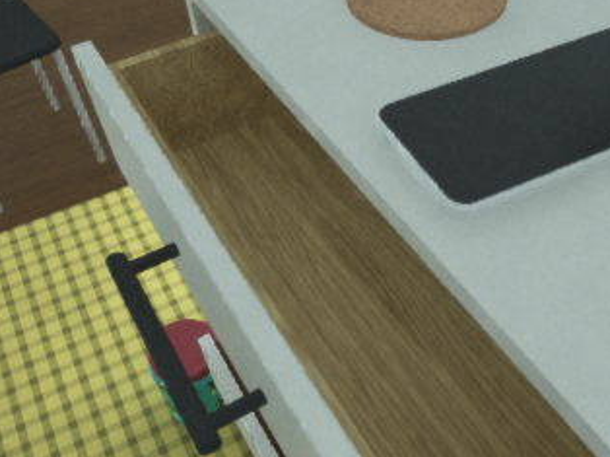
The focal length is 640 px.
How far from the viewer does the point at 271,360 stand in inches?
9.31

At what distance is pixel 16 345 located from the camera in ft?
2.91

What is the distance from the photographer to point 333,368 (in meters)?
0.33

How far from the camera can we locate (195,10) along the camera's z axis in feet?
1.38

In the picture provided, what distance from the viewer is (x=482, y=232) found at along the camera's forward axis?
10.06 inches

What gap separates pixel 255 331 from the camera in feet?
0.81

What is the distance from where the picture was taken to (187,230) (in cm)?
28.5
